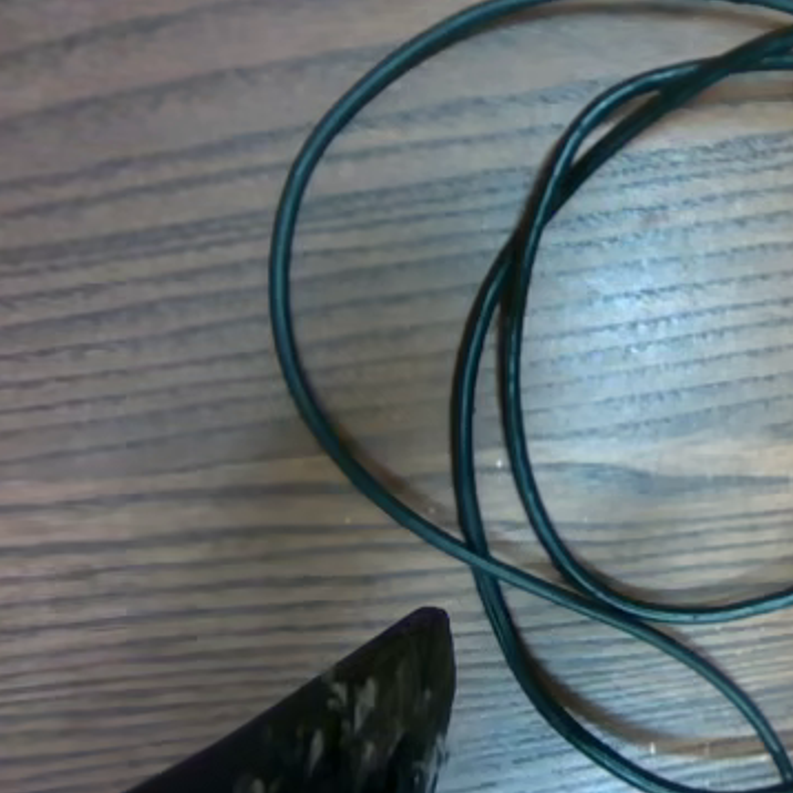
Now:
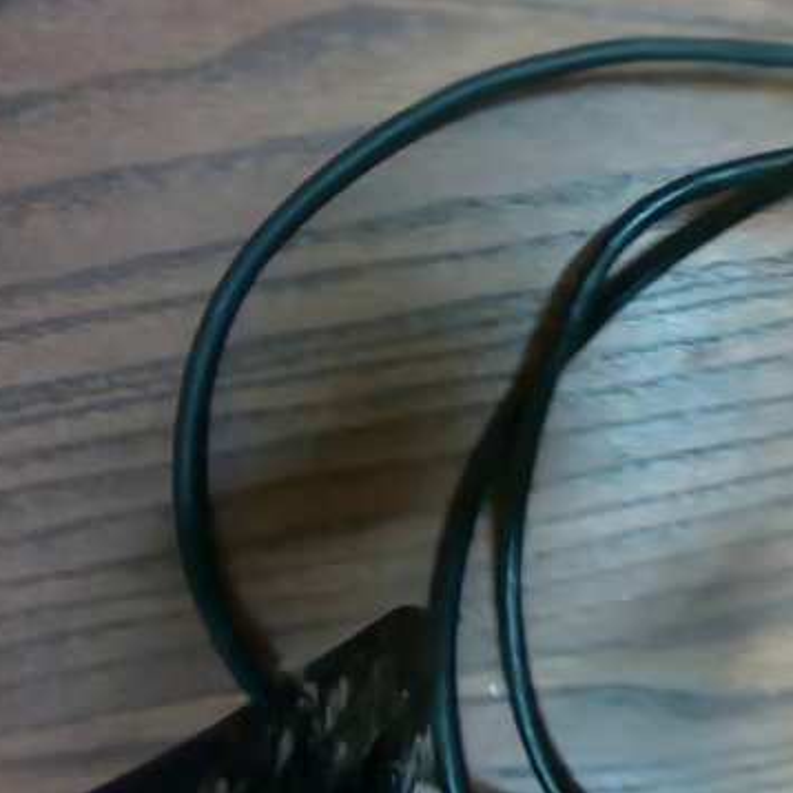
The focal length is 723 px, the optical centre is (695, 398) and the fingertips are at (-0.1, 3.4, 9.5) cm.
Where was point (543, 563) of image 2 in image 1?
[535, 370]
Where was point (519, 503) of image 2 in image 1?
[517, 322]
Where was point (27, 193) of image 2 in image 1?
[162, 87]
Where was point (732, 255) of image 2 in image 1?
[675, 144]
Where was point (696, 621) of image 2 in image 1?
[651, 420]
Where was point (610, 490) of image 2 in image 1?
[584, 318]
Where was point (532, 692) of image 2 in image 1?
[529, 467]
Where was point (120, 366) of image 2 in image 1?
[228, 214]
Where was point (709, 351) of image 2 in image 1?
[659, 216]
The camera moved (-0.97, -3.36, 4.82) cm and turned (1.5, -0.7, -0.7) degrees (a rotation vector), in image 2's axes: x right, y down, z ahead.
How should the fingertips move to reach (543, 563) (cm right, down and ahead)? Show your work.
In image 1: (535, 370)
Lens distortion: small
Corrected for the turn = (535, 370) rotated by (-1.5, 0.7, 0.7) degrees = (545, 387)
Parallax in y = 387 - 563 = -176 px
Pixels from centre = 387 - 398 = -11 px
Depth = (focal length × move down - pixels from centre × move ahead) / parallax = (723 × (-3.36) - (-11) × 4.82) / (-176) = (-2429.28 - (-53.02)) / (-176) = -2376.26 / (-176) = 13.5 cm
Right of the camera = (x - centre x) × depth / focal length = (543 - 695) × 13.5 / 723 = -2.8 cm
Down from the camera = (y - centre y) × depth / focal length = (563 - 398) × 13.5 / 723 = 3.1 cm
Offset = (right, down, depth) - fingertips = (-2.8, 3.1, 13.5) - (-0.1, 3.4, 9.5) = (-2.7, -0.3, 4.0) cm
Is that point where the fingertips would close? no
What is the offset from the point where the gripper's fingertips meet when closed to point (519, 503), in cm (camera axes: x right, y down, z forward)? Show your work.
In image 1: (517, 322)
Lens distortion: small
Corrected for the turn = (517, 322) rotated by (-1.5, 0.7, 0.7) degrees = (528, 339)
Parallax in y = 339 - 503 = -164 px
Pixels from centre = 339 - 398 = -59 px
Depth = (focal length × move down - pixels from centre × move ahead) / parallax = (723 × (-3.36) - (-59) × 4.82) / (-164) = (-2429.28 - (-284.38)) / (-164) = -2144.9 / (-164) = 13.1 cm
Right of the camera = (x - centre x) × depth / focal length = (519 - 695) × 13.1 / 723 = -3.2 cm
Down from the camera = (y - centre y) × depth / focal length = (503 - 398) × 13.1 / 723 = 1.9 cm
Offset = (right, down, depth) - fingertips = (-3.2, 1.9, 13.1) - (-0.1, 3.4, 9.5) = (-3.1, -1.5, 3.6) cm
Is that point where the fingertips would close? no
